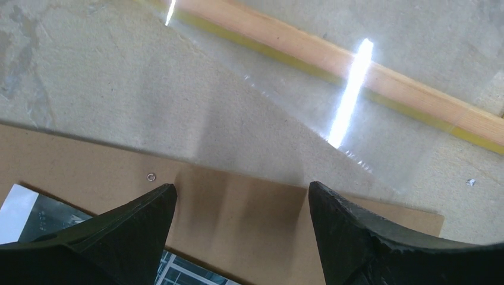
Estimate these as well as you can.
lateral move to align with the brown backing board near <242, 228> = 0.1 cm to the left
depth to the brown backing board near <242, 228> = 16.2 cm
